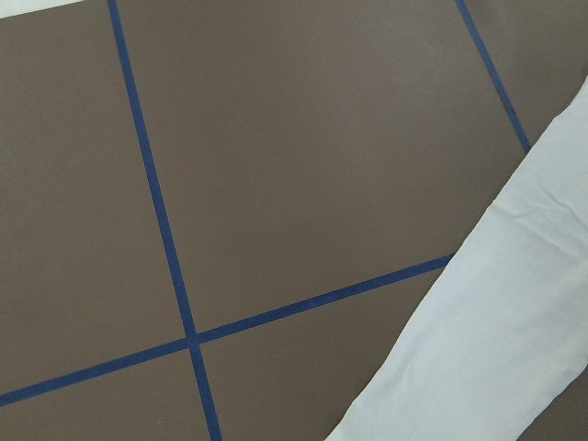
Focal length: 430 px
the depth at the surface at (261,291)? 418 millimeters
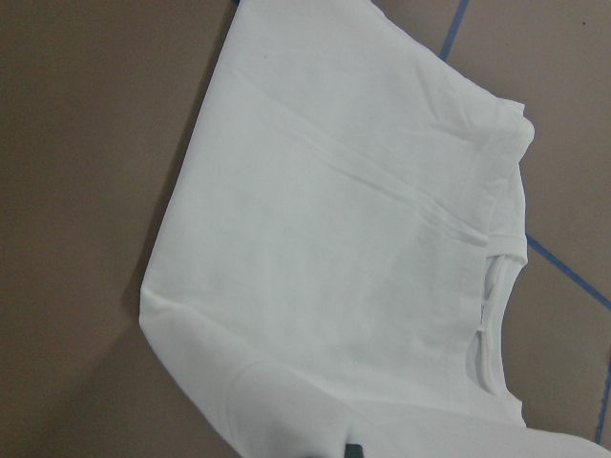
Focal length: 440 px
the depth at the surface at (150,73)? 307 millimeters
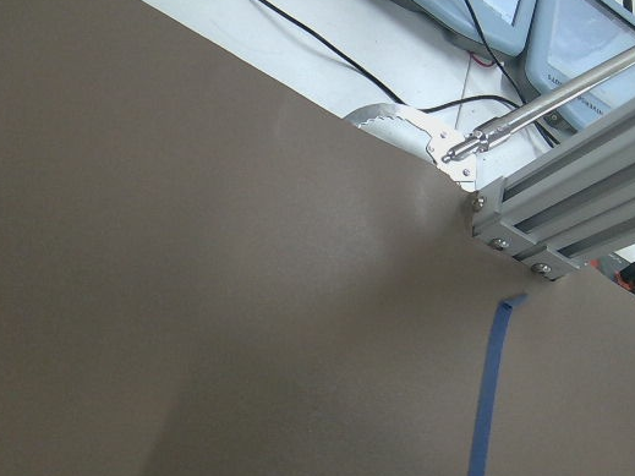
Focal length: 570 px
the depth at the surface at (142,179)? 257 millimeters
